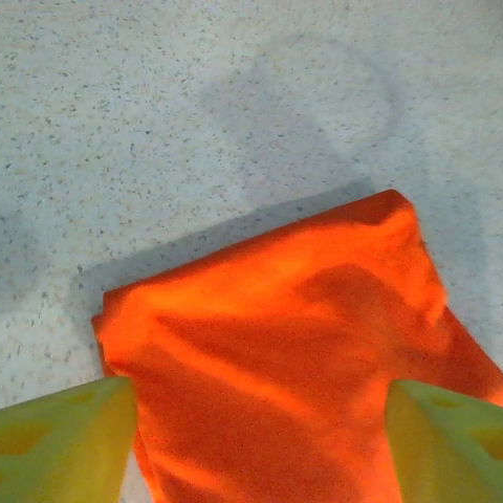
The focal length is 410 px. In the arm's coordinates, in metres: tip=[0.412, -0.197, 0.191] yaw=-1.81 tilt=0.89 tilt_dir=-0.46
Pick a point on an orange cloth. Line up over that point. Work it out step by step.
Orange cloth: pixel (261, 350)
Where the gripper would land: (188, 410)
Gap right in the picture ≈ 0.042 m
Gap up in the picture ≈ 0.035 m
Picture right, in the arm's axes = (cos(yaw), sin(yaw)) = (cos(-1.81), sin(-1.81)) = (-0.237, -0.972)
Picture up, in the arm's axes = (-sin(yaw), cos(yaw)) = (0.972, -0.237)
Move = gap right × picture right + gap up × picture up = 0.042 × (-0.237, -0.972) + 0.035 × (0.972, -0.237) = (0.024, -0.049) m
New position = tip + move = (0.412, -0.197) + (0.024, -0.049) = (0.436, -0.246) m
Distance to move = √(0.024² + (-0.049)²) = 0.055 m
Lined up before moving (within 0.02 m)? 0.055 ≥ 0.02, so no
